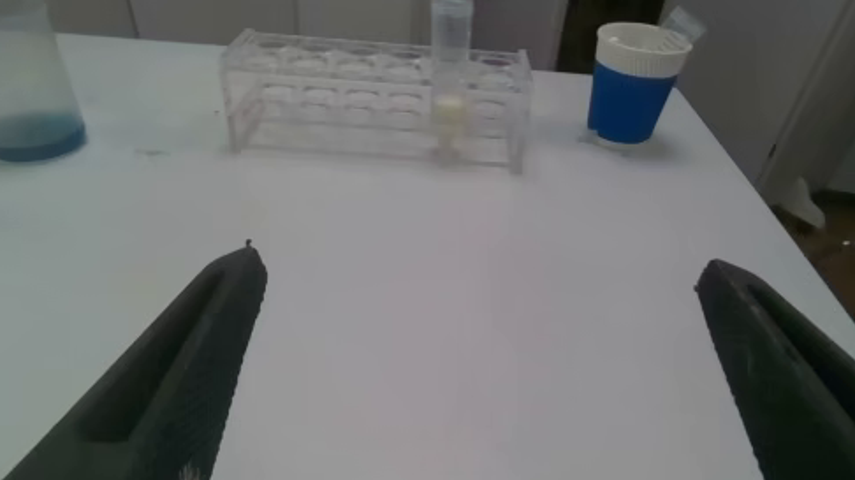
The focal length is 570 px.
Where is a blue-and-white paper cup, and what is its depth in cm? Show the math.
Pixel: (643, 51)
Opposite edges: (631, 143), (646, 25)
Apparent size = √((646 − 631)² + (143 − 25)²) = 119 px
True size ≈ 10.2 cm
Depth = focal length × true size ÷ apparent size = 570 × 10.2 ÷ 119 = 48.9 cm
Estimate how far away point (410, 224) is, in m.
0.40
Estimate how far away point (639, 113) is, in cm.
48.6
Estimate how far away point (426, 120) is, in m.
0.48
